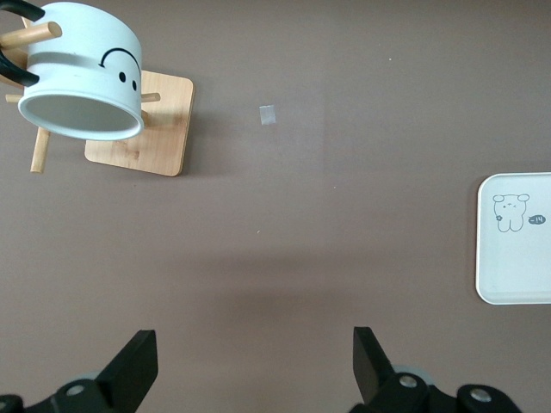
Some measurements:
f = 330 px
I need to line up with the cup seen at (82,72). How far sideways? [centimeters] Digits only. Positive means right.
-14.3
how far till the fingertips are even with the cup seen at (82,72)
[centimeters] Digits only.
10.9
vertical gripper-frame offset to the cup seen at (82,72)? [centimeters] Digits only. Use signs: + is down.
-16.1
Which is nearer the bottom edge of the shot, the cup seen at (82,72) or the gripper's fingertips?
the gripper's fingertips
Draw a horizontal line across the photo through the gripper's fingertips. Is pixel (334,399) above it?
no
